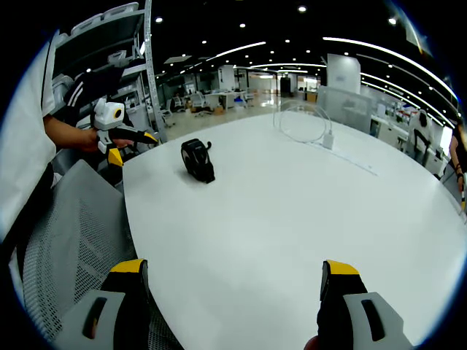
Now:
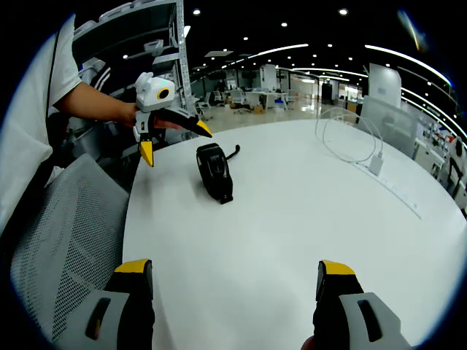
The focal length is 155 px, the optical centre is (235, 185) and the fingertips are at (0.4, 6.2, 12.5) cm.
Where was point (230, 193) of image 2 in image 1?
[212, 174]
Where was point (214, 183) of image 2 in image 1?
[199, 168]
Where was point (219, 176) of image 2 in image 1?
[202, 163]
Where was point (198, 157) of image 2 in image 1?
[183, 151]
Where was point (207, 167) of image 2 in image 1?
[193, 156]
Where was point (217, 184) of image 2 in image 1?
[201, 169]
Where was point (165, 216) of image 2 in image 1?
[162, 201]
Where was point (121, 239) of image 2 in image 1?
[124, 233]
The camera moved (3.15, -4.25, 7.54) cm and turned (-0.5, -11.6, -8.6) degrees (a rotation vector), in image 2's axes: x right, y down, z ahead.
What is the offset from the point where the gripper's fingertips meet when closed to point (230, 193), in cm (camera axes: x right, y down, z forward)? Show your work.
In image 1: (212, 174)
Lens distortion: small
Corrected for the turn = (212, 174) rotated by (0.5, 11.6, 8.6) degrees = (245, 172)
Disparity in y = 172 − 193 = -21 px
Pixels from centre = 172 − 185 = -13 px
Depth = (focal length × move down − pixels from centre × move ahead) / disparity = (155 × (-4.25) − (-13) × 7.54) / (-21) = (-658.75 − (-98.02)) / (-21) = -560.73 / (-21) = 26.7 cm
Right of the camera = (x − centre x) × depth / focal length = (230 − 235) × 26.7 / 155 = -0.9 cm
Down from the camera = (y − centre y) × depth / focal length = (193 − 185) × 26.7 / 155 = 1.4 cm
From the fingertips = (right, down, depth) − fingertips = (-0.9, 1.4, 26.7) − (0.4, 6.2, 12.5) = (-1.3, -4.8, 14.2) cm
Between the fingers? no
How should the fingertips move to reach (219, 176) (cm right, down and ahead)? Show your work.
In image 1: (202, 163)
Lens distortion: small
Corrected for the turn = (202, 163) rotated by (0.5, 11.6, 8.6) degrees = (237, 160)
Disparity in x = 237 − 219 = 18 px
Pixels from centre = 237 − 235 = 2 px
Depth = (focal length × move right − pixels from centre × move ahead) / disparity = (155 × 3.15 − 2 × 7.54) / 18 = (488.25 − 15.08) / 18 = 473.17 / 18 = 26.3 cm
Right of the camera = (x − centre x) × depth / focal length = (219 − 235) × 26.3 / 155 = -2.7 cm
Down from the camera = (y − centre y) × depth / focal length = (176 − 185) × 26.3 / 155 = -1.5 cm
From the fingertips = (right, down, depth) − fingertips = (-2.7, -1.5, 26.3) − (0.4, 6.2, 12.5) = (-3.1, -7.7, 13.8) cm
Between the fingers? no
